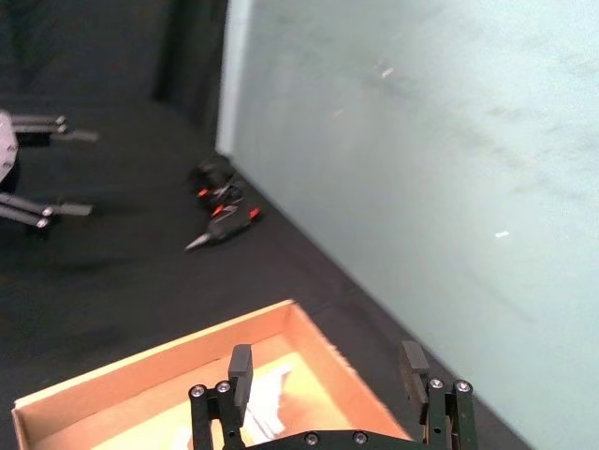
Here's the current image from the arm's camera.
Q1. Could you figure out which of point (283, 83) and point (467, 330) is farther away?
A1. Point (283, 83)

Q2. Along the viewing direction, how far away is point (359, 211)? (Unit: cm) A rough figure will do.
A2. 78 cm

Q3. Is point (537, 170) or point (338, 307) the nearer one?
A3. Point (338, 307)

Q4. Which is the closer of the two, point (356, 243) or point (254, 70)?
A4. Point (356, 243)

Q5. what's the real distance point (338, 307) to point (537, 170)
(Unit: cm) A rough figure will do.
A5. 36 cm

